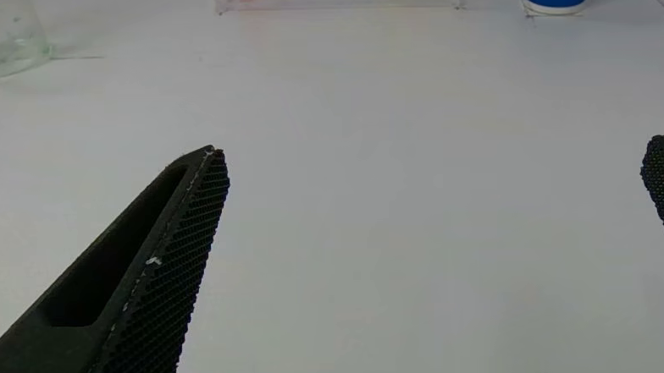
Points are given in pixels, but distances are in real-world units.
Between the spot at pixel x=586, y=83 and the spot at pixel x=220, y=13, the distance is 13.6 inches.
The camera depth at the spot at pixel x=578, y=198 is 11.9 inches.
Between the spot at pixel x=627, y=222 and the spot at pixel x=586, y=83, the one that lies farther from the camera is the spot at pixel x=586, y=83.
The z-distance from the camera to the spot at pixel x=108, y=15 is 22.2 inches.
